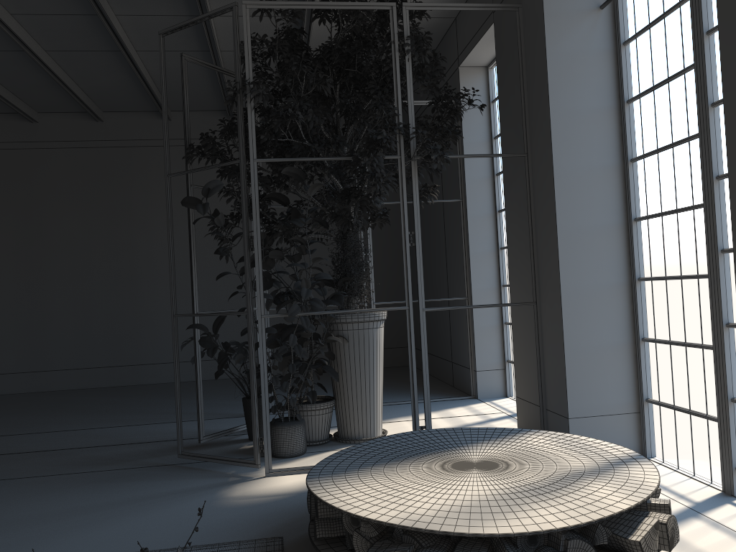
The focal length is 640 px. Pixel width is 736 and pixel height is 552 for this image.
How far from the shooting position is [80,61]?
794 centimetres

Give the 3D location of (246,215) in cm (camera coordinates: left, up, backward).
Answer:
(87, 43, -456)

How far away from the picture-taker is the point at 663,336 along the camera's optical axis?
425cm

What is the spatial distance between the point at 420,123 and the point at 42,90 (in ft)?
20.4

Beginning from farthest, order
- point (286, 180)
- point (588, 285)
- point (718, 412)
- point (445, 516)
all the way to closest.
point (286, 180)
point (588, 285)
point (718, 412)
point (445, 516)

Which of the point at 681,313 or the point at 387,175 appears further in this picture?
the point at 387,175

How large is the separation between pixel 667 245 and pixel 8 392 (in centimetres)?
950

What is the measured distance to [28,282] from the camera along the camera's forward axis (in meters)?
9.82

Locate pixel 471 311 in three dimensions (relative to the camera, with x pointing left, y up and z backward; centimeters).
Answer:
(-117, -40, -723)

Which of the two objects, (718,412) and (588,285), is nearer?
(718,412)

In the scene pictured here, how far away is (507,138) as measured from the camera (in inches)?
210

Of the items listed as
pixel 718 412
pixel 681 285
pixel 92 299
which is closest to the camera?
pixel 718 412

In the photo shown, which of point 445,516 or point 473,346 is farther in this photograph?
point 473,346

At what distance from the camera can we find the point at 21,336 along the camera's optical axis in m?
9.78

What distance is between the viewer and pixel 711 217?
3670 mm

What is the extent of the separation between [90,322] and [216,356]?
2001mm

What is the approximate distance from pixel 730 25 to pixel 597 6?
6.75 feet

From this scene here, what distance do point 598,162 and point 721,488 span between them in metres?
2.25

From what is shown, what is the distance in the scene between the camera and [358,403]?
5373mm

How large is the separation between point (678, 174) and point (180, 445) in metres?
4.04

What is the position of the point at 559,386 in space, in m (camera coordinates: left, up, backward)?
(-1.37, -0.79, -4.55)

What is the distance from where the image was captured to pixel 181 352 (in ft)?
33.2

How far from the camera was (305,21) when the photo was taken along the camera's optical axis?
677 centimetres
